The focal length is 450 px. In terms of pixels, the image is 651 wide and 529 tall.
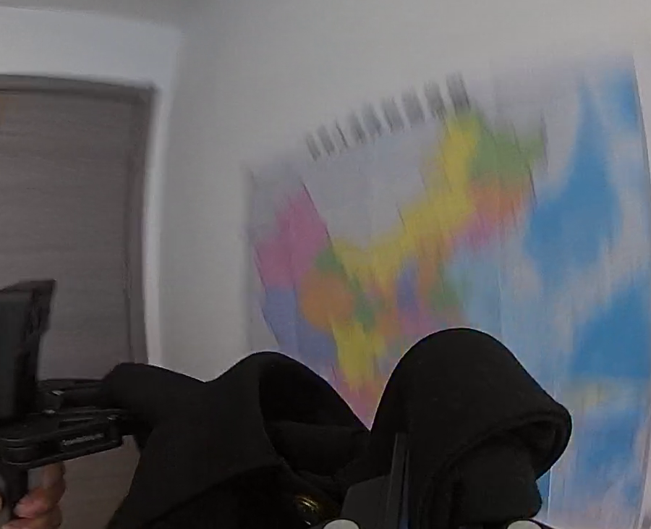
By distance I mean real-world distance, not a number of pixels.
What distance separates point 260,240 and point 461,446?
0.927 metres

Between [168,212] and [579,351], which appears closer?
[579,351]

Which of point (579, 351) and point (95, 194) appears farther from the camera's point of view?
point (95, 194)

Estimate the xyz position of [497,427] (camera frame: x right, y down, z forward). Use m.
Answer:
(0.038, 0.036, 0.089)

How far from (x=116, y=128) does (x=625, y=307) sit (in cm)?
178.4

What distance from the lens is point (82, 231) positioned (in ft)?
5.012

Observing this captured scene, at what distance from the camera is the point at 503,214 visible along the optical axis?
0.531 metres

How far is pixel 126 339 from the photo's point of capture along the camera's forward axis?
1595 mm

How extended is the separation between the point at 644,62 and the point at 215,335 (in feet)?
3.825

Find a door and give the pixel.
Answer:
(56, 286)

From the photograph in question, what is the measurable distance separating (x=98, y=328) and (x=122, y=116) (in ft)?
2.704

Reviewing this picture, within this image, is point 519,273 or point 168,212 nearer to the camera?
point 519,273

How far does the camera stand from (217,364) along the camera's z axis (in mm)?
1259

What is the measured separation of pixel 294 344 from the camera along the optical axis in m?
0.912

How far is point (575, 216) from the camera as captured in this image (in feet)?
1.499

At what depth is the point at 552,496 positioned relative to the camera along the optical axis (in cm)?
46.5

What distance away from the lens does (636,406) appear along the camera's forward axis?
38.9 centimetres

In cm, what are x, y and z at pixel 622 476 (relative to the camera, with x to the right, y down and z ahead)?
(34.2, 24.5, 39.1)
